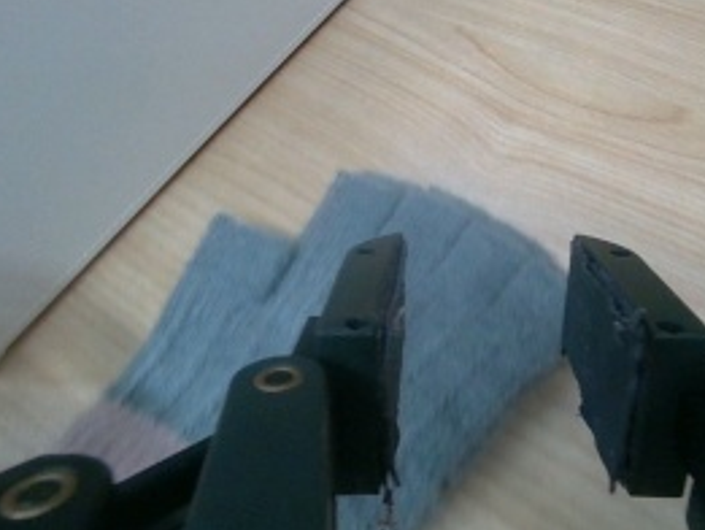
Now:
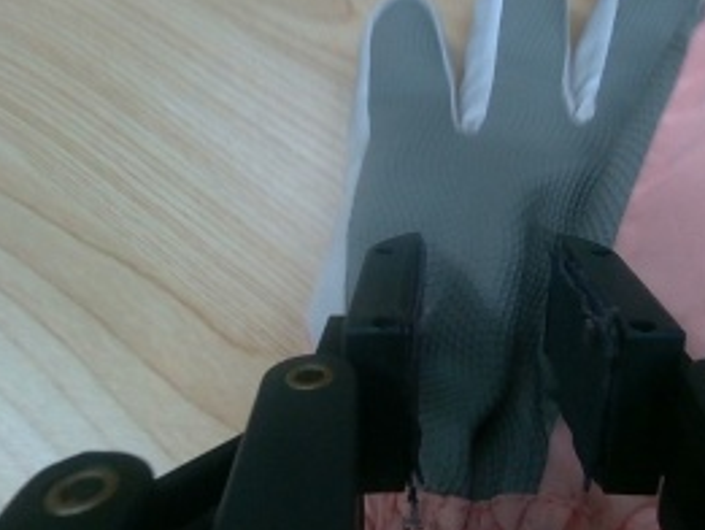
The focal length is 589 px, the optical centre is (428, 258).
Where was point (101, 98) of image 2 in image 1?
hidden
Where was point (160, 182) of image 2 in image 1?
hidden
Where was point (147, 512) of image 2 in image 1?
on the gripper
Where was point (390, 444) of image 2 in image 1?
on the gripper
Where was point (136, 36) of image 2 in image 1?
[619, 213]
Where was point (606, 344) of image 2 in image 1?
on the gripper
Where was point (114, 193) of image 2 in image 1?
hidden
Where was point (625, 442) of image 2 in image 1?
on the gripper
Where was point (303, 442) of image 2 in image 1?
on the gripper
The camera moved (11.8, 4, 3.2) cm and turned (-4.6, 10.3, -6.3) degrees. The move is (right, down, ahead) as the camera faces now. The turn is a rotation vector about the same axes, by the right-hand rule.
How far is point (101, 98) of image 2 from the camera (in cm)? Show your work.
Match in image 1: hidden, so can't triangulate
Depth ~ 16.4 cm
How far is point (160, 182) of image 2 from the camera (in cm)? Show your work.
Match in image 1: hidden, so can't triangulate
Depth ~ 15.5 cm
